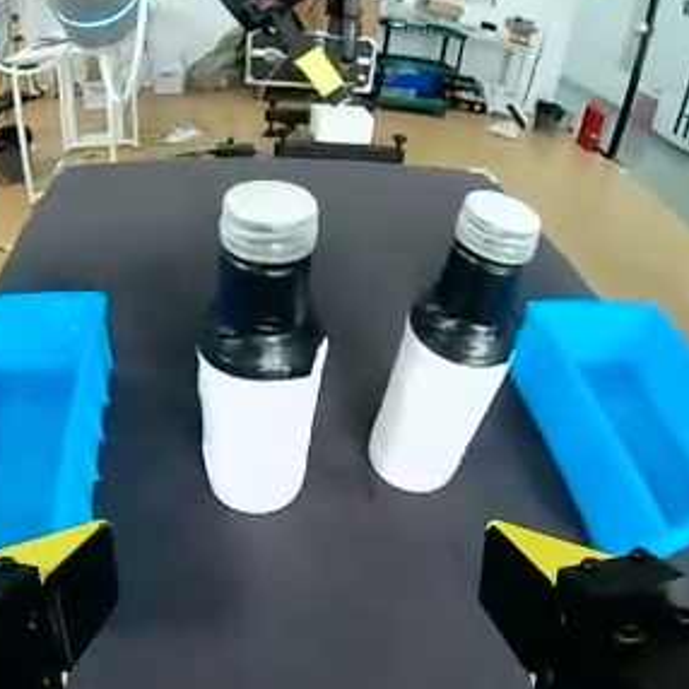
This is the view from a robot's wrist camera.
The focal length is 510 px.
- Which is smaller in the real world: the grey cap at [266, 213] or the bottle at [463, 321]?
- The grey cap.
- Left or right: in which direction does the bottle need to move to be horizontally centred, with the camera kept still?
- Left.
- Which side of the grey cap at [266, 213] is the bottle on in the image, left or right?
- Right.
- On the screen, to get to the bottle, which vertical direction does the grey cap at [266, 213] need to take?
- Down.
